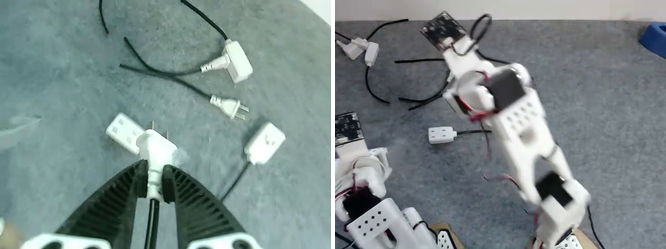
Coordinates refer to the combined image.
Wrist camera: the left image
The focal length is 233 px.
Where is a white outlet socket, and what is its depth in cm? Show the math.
Location: (119, 131)
Opposite edges: (119, 144), (136, 123)
Apparent size = √((136 - 119)² + (144 - 123)²) = 27 px
Physical size ≈ 3.2 cm
Distance from the camera = focal length × physical size / apparent size = 233 × 3.2 / 27 = 27.6 cm
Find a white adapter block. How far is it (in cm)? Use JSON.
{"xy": [236, 62], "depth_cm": 30.3}
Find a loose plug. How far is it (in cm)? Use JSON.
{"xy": [227, 106], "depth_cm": 31.0}
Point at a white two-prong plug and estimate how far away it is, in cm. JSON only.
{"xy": [156, 148], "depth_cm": 14.1}
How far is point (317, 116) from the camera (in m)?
0.328
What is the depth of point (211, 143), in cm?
30.9
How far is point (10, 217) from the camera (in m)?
0.277
